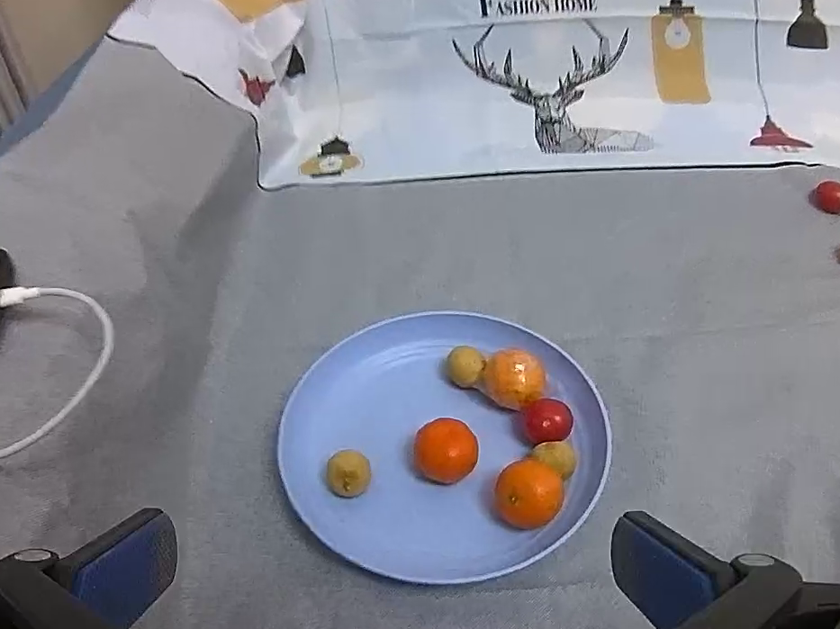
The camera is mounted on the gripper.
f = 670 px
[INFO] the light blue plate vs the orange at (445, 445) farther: The light blue plate
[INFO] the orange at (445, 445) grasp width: 3.7 centimetres
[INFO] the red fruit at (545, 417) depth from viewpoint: 39.0 centimetres
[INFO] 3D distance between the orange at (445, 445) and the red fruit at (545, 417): 6.3 centimetres
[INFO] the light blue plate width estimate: 19.6 centimetres
